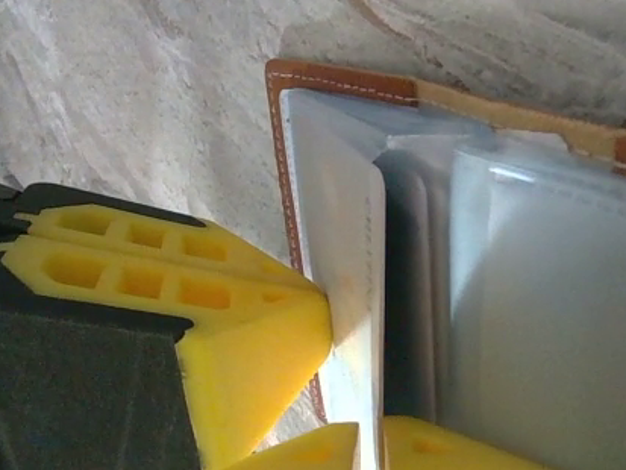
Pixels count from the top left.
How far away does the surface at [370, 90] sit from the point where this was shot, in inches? I'd say 4.3 in.
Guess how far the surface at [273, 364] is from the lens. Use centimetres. Roughly 11.7 cm.
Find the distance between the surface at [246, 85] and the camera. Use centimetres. That's 15.6 cm.
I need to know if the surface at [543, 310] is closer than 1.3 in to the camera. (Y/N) N
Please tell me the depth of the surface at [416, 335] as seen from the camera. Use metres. Roughly 0.104 m from the viewpoint.
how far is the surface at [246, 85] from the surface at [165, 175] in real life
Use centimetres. roughly 8.3 cm
